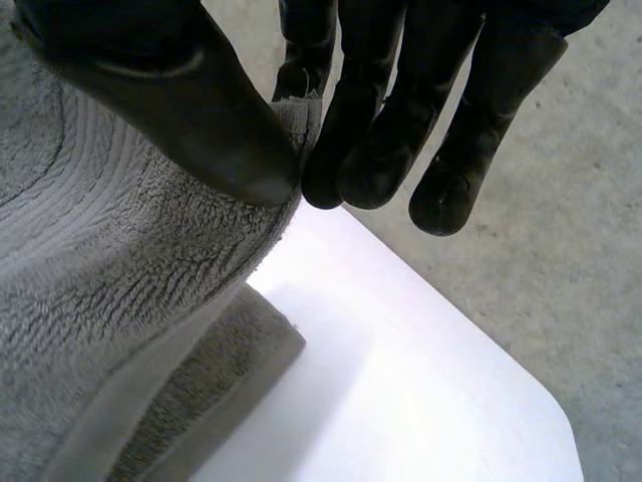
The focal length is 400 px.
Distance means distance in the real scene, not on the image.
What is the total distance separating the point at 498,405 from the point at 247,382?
0.974 ft

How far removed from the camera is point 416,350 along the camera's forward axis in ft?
1.32

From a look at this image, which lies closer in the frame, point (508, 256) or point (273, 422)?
point (273, 422)

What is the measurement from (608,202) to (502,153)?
132mm

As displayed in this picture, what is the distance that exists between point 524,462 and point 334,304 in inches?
8.91

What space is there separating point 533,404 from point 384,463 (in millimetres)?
300

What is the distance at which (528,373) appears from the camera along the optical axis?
1.744 ft

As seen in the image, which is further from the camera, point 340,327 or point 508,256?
point 508,256

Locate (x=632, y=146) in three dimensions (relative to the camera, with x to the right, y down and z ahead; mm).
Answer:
(355, -103, 441)

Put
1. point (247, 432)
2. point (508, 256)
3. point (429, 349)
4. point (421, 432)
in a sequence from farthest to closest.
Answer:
point (508, 256)
point (429, 349)
point (421, 432)
point (247, 432)

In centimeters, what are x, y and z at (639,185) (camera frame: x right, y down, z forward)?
(36.7, -6.0, 44.6)

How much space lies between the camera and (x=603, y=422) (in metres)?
0.51

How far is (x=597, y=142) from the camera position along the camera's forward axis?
454 mm

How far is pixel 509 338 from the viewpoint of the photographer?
0.54 metres

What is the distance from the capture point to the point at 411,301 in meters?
0.48

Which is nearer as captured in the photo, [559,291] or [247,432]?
[247,432]

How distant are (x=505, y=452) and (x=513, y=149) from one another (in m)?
0.34

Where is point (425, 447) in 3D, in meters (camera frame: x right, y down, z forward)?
(0.082, 0.159, 0.298)

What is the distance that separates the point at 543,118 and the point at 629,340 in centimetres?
29.2

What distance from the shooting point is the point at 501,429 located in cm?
38.1

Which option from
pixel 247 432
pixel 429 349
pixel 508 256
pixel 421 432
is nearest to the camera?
pixel 247 432

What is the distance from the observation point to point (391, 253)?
56.8 centimetres

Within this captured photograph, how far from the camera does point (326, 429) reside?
10.21 inches
